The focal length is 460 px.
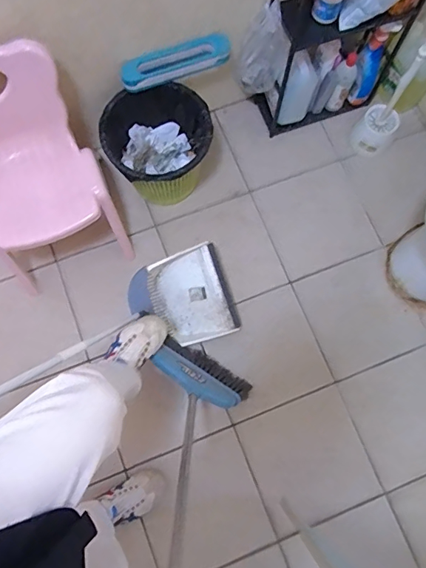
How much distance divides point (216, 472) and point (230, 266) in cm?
56.8

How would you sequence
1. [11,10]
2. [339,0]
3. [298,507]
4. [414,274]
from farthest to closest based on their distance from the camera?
[414,274] → [298,507] → [339,0] → [11,10]

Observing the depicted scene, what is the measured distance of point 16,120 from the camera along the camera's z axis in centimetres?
102.7

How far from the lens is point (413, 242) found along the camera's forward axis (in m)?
1.299

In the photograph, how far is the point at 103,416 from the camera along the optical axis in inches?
22.61

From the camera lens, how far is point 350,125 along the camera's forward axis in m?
1.412

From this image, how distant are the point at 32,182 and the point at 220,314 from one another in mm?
576

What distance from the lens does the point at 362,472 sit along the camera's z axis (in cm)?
119.5

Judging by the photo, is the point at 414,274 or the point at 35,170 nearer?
the point at 35,170

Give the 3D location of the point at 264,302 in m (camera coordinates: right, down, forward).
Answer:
(0.147, 0.052, 1.303)

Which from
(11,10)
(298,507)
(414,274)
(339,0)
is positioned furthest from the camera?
(414,274)

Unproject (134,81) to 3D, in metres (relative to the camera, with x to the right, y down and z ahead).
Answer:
(-0.195, -0.500, 1.125)

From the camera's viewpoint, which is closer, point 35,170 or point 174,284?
point 35,170

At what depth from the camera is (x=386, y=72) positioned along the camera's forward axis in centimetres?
134.7

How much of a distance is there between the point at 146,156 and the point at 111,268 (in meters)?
0.333

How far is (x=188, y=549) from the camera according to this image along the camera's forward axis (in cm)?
113.0

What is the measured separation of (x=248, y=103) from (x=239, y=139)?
0.126 m

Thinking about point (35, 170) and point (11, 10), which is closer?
point (11, 10)

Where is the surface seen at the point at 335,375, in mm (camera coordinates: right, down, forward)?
(335, 250, 1245)

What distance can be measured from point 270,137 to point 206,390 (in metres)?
0.801

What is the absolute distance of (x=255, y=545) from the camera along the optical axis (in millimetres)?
1147

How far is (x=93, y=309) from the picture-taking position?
1319mm

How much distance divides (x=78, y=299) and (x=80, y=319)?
0.059 meters
